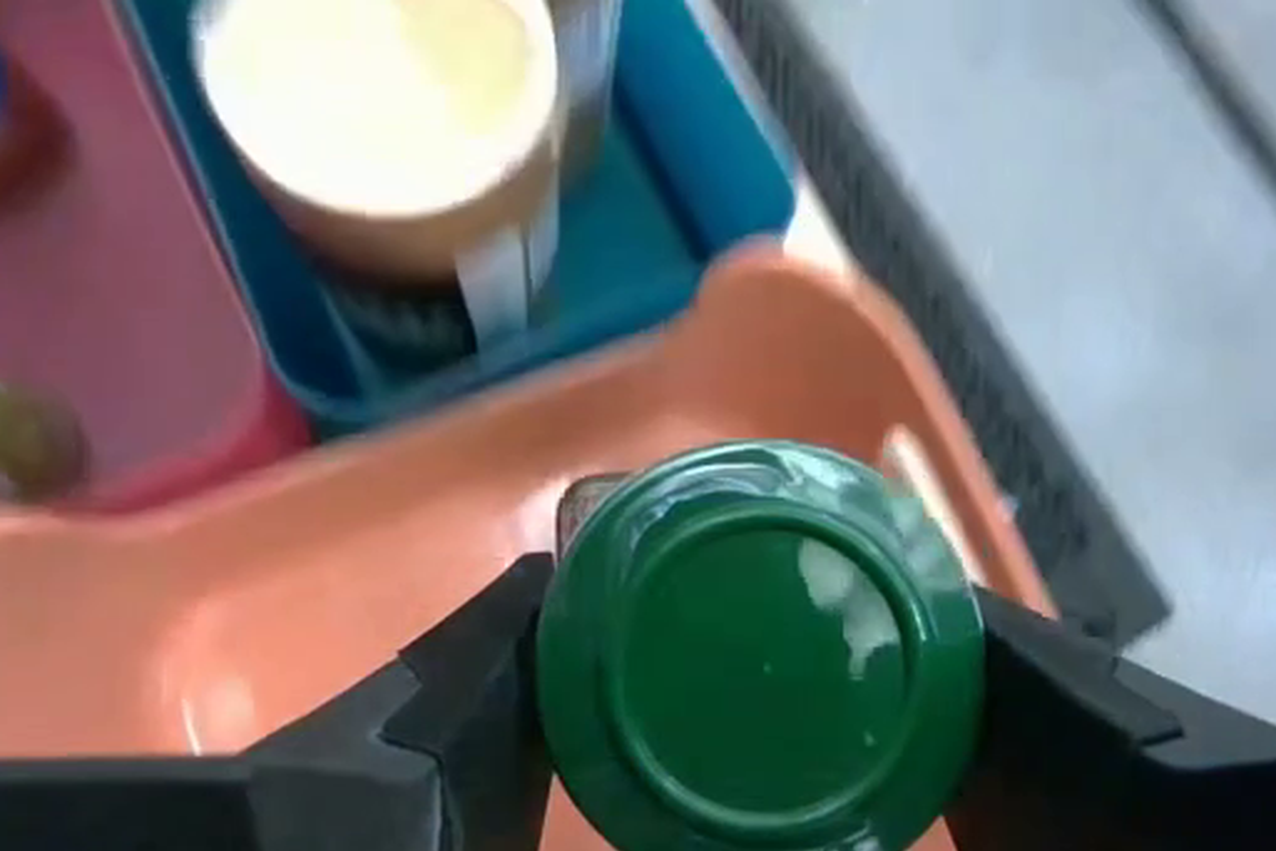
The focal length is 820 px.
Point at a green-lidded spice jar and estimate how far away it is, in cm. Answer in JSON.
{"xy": [762, 620], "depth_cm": 7.7}
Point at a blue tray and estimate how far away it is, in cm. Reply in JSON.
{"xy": [685, 190], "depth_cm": 23.6}
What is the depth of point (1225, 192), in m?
1.335
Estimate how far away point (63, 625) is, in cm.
16.9
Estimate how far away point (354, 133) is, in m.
0.131
